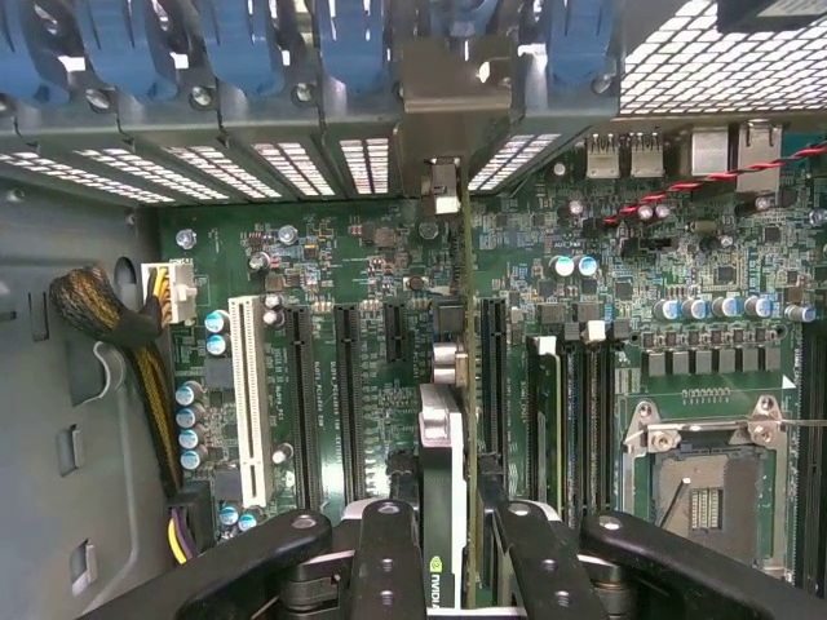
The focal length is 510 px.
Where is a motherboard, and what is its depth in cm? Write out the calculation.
Pixel: (638, 348)
Endpoints: (173, 344), (801, 372)
Span in the image = √((801 − 173)² + (372 − 344)²) = 629 px
Real span ≈ 27.6 cm
Depth = focal length × real span / span in the image = 510 × 27.6 / 629 = 22.4 cm
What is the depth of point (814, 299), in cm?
22.3
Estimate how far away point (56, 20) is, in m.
0.09
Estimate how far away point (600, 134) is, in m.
0.20
